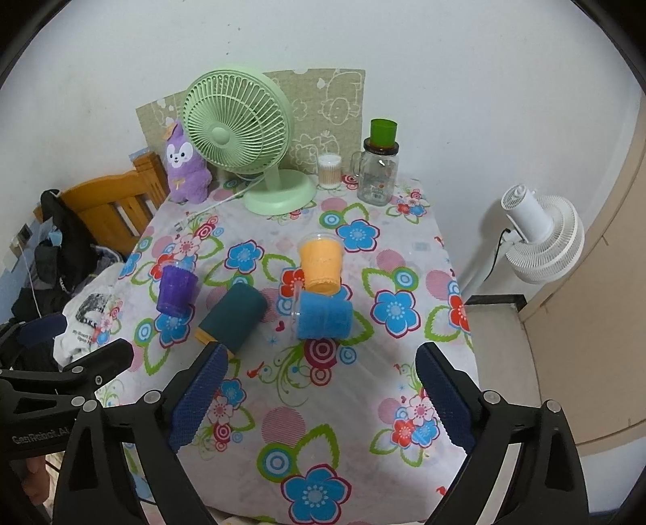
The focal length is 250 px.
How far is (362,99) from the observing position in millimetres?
461

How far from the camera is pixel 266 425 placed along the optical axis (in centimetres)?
28.3

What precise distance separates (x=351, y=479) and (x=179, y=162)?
28.11 inches

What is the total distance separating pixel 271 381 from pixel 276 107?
40.2 centimetres

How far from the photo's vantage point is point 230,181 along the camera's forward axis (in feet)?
2.062

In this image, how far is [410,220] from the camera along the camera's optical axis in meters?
0.508

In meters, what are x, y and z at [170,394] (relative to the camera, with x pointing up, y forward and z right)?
(-0.043, 0.071, -0.054)

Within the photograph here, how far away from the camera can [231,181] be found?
631 millimetres

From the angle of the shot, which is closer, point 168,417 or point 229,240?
point 168,417

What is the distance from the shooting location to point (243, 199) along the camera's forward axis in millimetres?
563

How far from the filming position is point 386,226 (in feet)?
1.626

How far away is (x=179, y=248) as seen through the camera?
1.588ft

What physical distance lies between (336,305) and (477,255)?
2.664 ft

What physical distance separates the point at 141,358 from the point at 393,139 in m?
0.622

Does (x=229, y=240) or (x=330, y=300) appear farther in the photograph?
(x=229, y=240)

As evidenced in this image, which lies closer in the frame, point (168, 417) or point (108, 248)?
point (168, 417)

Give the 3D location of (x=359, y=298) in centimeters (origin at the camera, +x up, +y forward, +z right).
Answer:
(-3.5, 39.8, 6.2)

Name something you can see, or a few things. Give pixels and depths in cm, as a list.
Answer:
- orange cup (321, 265): 36.8 cm
- blue cup (323, 315): 31.6 cm
- purple cup (176, 290): 35.4 cm
